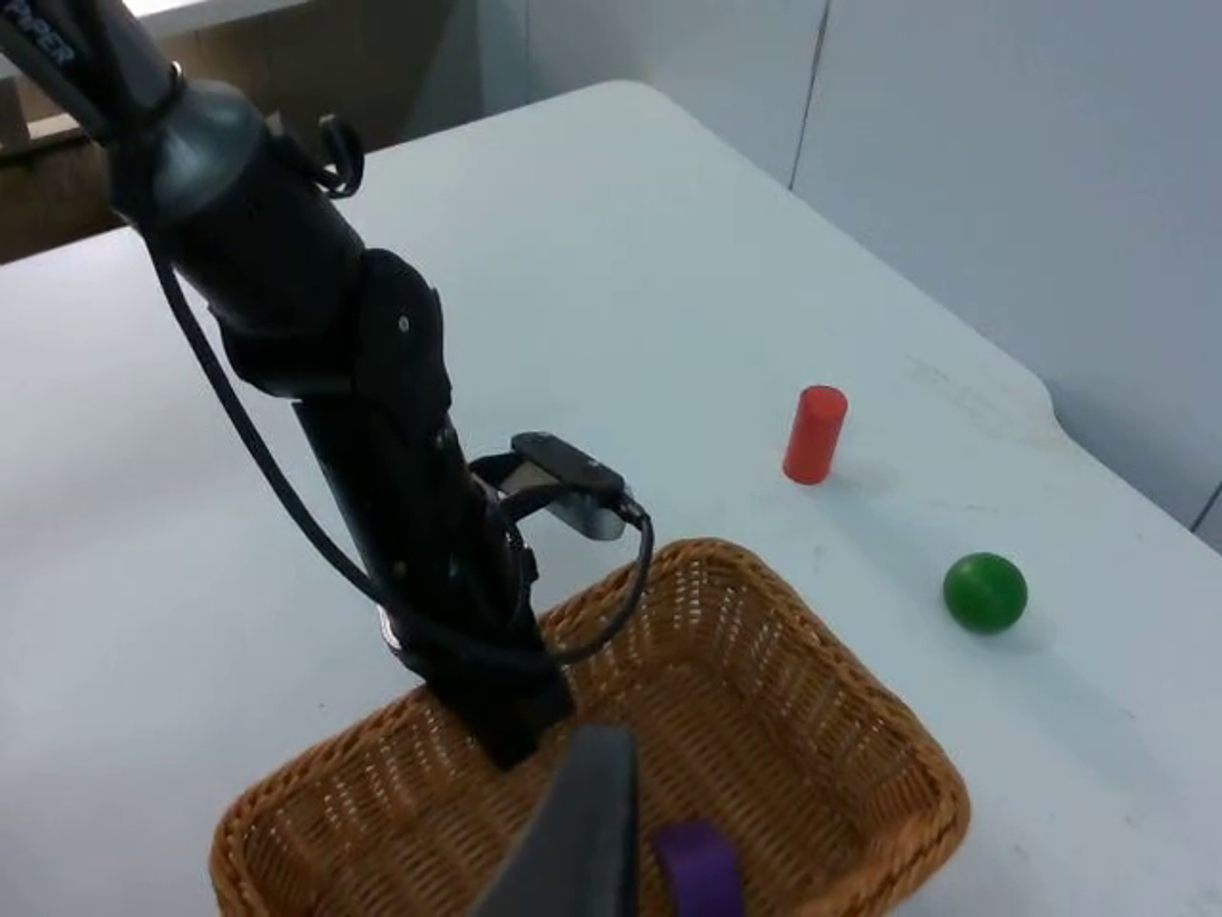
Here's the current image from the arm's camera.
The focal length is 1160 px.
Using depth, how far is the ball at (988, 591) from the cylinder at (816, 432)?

Looks like 5.4 in.

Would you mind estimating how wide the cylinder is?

Just about 1.1 in.

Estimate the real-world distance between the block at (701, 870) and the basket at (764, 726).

~4.2 in

